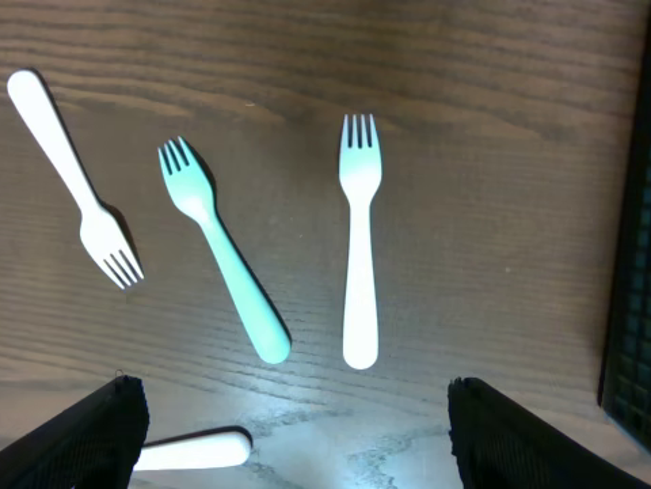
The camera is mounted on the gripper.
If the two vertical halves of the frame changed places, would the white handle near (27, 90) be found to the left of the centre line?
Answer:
No.
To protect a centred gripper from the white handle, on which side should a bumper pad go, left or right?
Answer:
Left.
